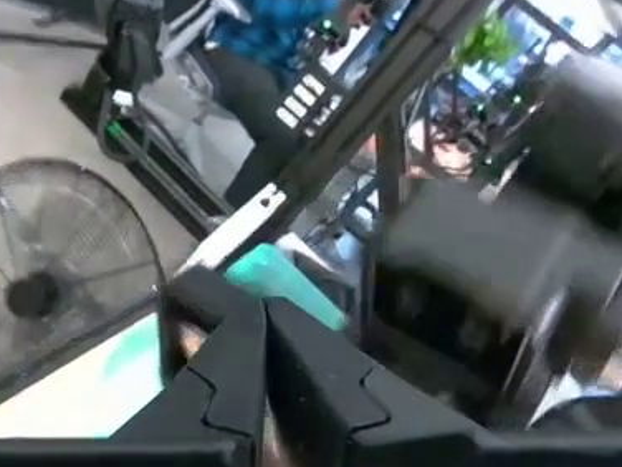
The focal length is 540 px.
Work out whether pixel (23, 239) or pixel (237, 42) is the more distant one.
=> My answer is pixel (237, 42).
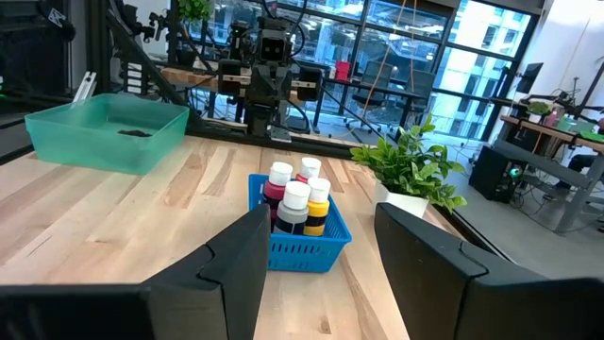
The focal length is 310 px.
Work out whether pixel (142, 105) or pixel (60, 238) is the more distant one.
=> My answer is pixel (142, 105).
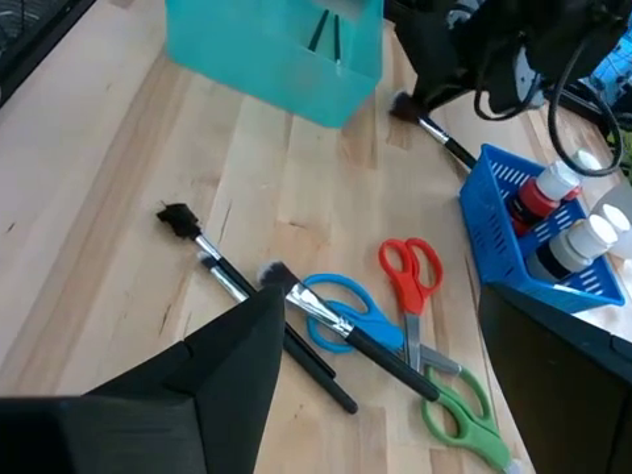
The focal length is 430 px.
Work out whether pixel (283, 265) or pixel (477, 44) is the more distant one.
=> My answer is pixel (477, 44).
